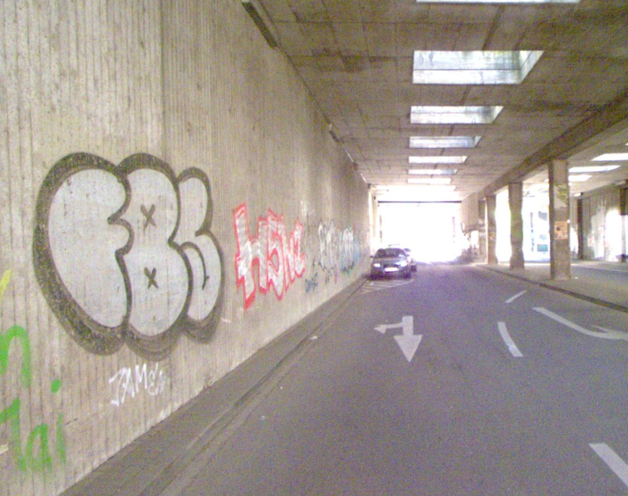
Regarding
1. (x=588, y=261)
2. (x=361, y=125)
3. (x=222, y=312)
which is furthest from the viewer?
(x=588, y=261)

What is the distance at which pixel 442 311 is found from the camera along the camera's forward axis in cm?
1192

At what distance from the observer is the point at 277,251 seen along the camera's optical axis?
8.87m

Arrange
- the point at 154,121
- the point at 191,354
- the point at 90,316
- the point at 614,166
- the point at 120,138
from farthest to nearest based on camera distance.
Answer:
the point at 614,166 → the point at 191,354 → the point at 154,121 → the point at 120,138 → the point at 90,316

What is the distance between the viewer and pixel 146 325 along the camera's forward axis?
456 cm

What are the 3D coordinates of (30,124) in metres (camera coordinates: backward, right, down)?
(-3.35, -1.56, -0.71)

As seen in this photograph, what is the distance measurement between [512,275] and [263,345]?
15.4m

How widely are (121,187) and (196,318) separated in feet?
5.84

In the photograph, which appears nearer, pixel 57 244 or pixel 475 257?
pixel 57 244

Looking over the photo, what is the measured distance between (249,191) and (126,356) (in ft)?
11.7

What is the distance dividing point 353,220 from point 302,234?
32.8ft

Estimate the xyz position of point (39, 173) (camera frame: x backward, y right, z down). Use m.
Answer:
(-3.39, -1.54, -0.43)

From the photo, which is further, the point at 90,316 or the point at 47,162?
the point at 90,316

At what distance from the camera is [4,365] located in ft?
10.2

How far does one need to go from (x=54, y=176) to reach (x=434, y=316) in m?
9.03

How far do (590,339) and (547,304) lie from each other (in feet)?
15.0

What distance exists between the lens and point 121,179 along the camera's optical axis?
4.28 m

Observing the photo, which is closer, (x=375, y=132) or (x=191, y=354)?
(x=191, y=354)

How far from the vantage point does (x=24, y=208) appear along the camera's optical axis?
3265 millimetres

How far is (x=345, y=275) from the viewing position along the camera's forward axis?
17855 mm

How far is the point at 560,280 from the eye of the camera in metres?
16.3

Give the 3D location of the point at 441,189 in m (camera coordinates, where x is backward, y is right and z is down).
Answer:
(-32.70, 8.52, -3.77)

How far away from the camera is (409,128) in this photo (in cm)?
1466
